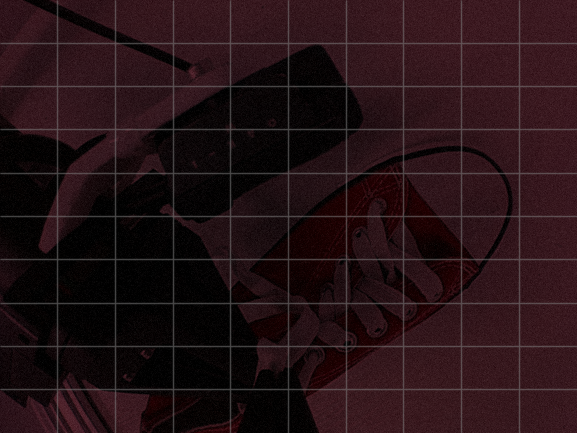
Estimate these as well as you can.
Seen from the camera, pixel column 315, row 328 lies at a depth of 0.14 m.
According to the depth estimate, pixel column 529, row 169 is 0.18 m from the camera.
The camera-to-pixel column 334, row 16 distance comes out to 0.22 m.
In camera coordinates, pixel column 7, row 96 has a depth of 0.31 m.
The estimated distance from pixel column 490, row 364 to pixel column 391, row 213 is 0.12 m.
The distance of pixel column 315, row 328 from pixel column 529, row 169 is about 0.17 m.
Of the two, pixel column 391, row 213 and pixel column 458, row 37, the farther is pixel column 458, row 37.
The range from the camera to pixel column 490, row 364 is 0.17 m.
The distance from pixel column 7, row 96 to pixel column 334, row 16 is 0.42 m.
